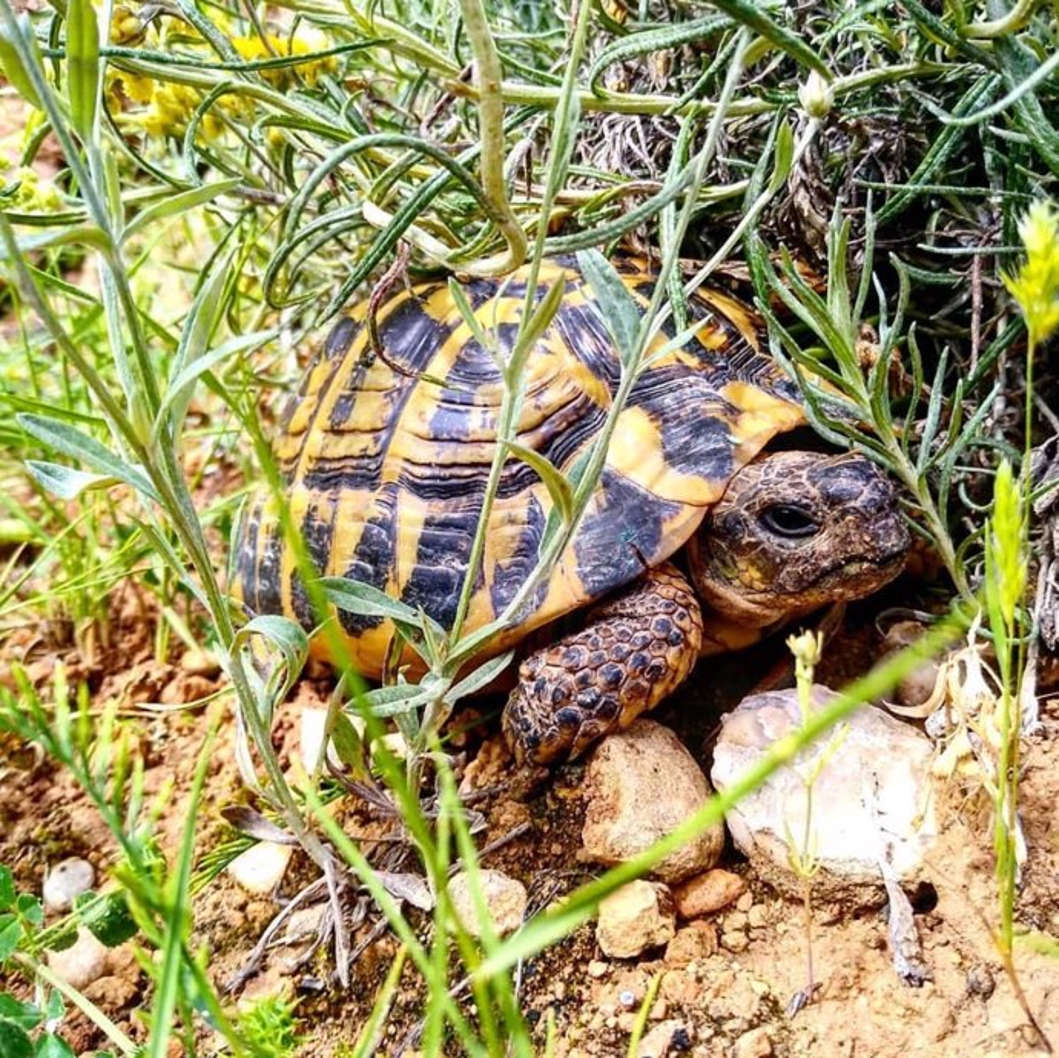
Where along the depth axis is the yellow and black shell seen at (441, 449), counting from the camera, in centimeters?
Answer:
It's 39.8 cm away.
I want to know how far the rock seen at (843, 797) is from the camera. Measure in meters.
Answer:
It's about 0.330 m away.
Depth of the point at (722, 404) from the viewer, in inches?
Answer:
The point at (722, 404) sits about 15.6 in away.
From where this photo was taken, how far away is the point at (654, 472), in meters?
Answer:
That's 0.386 m.
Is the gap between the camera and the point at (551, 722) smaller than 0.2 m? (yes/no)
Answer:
no
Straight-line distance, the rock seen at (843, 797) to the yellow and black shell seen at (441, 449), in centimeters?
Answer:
About 13.9 cm, straight-line.
